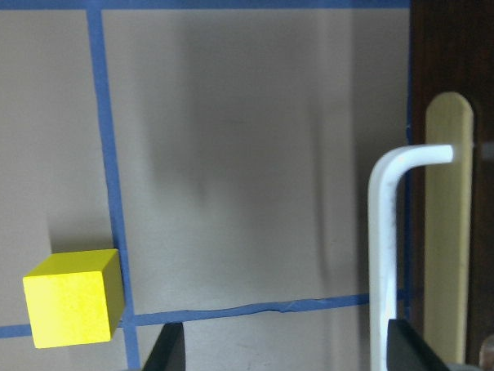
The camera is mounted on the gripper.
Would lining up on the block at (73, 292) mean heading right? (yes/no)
No
